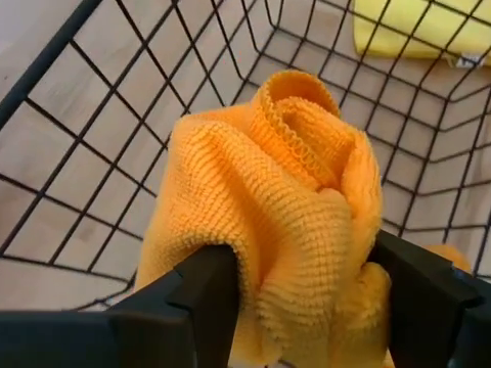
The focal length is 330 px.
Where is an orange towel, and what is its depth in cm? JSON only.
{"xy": [286, 204], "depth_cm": 8.1}
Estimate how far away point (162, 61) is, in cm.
27.8
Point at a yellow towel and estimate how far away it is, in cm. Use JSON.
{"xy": [441, 25], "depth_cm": 27.0}
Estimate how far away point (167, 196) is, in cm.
9.4
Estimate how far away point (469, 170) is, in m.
0.257
